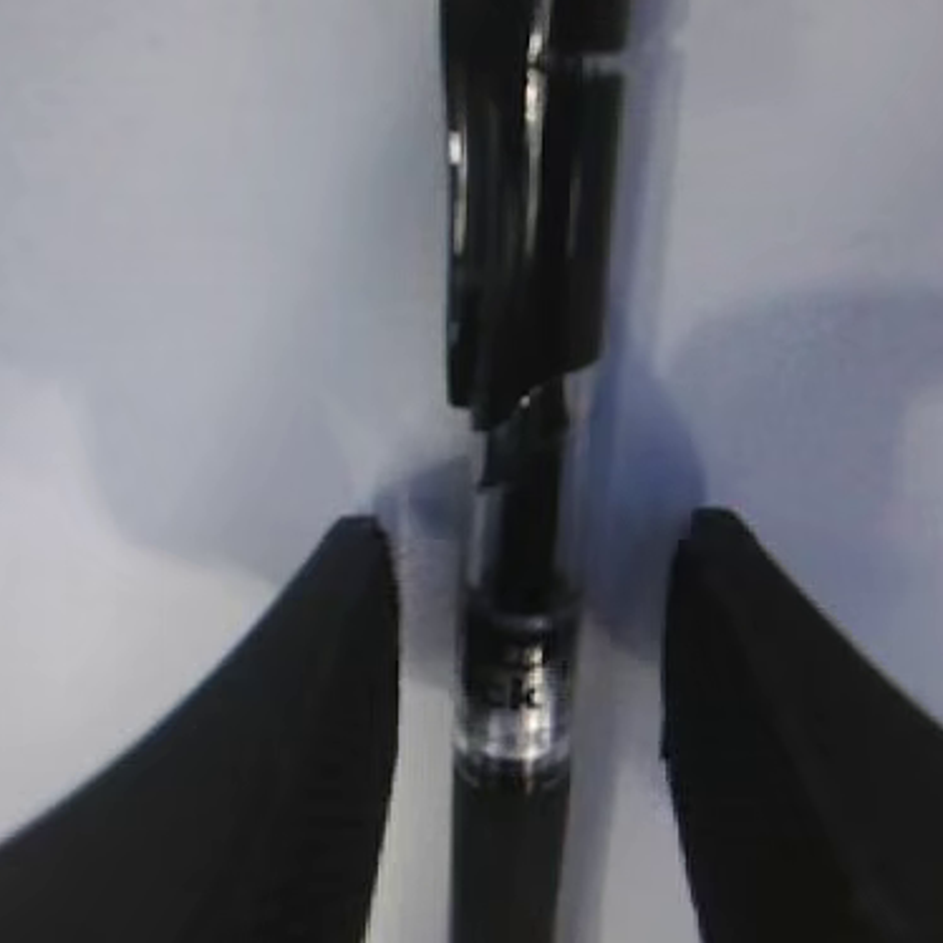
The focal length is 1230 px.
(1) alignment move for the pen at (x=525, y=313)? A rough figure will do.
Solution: 0 inches right, 1 inch up
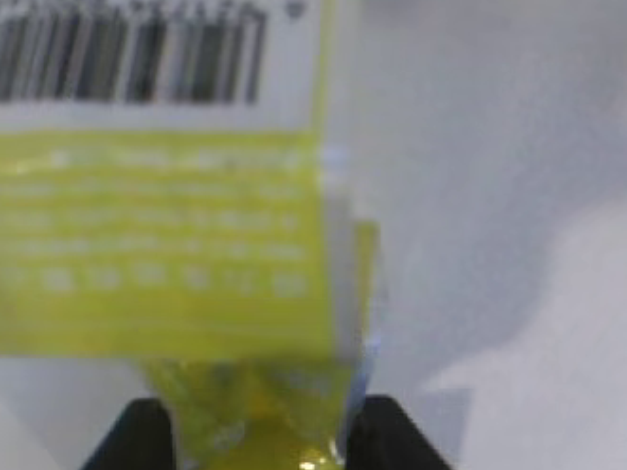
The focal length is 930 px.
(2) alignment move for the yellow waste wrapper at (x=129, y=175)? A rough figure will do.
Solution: 0 inches left, 2 inches up
